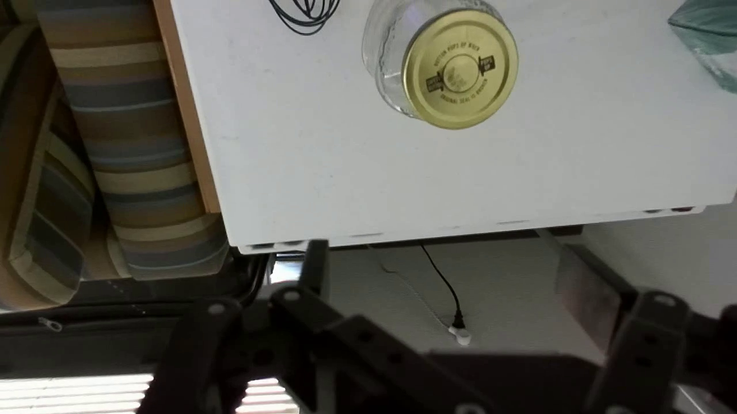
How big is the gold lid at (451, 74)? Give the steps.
Actual size ≈ 6.7 cm
Endpoints: (409, 101), (512, 37)
Apparent size = sqrt((512 - 409)^2 + (101 - 37)^2) = 121 px
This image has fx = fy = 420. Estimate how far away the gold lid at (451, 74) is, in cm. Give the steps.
Depth = focal length * actual size / apparent size = 420 * 6.7 / 121 = 23.3 cm
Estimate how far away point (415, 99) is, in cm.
24.9
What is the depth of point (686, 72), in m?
0.434
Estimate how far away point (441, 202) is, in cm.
48.7
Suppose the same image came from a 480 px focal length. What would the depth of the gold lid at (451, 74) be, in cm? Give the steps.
Depth = focal length * actual size / apparent size = 480 * 6.7 / 121 = 26.6 cm
